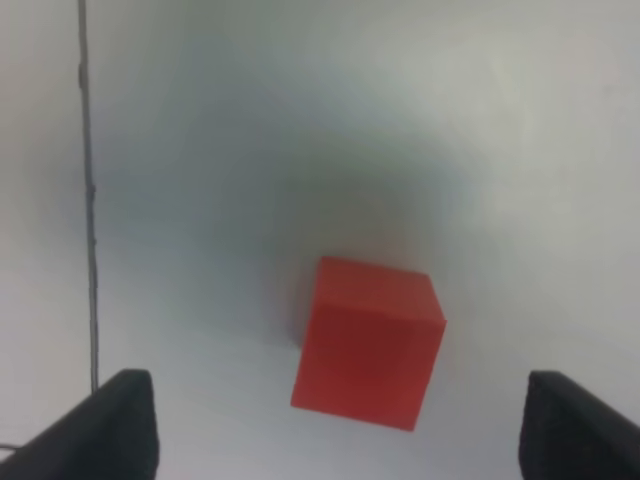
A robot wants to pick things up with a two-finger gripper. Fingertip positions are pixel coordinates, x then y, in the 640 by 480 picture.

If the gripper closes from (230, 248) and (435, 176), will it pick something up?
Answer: No

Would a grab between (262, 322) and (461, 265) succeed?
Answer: Yes

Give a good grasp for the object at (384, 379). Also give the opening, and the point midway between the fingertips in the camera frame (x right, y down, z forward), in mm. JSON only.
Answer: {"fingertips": [[275, 304], [451, 339]], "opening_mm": 63, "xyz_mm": [16, 30, 214]}

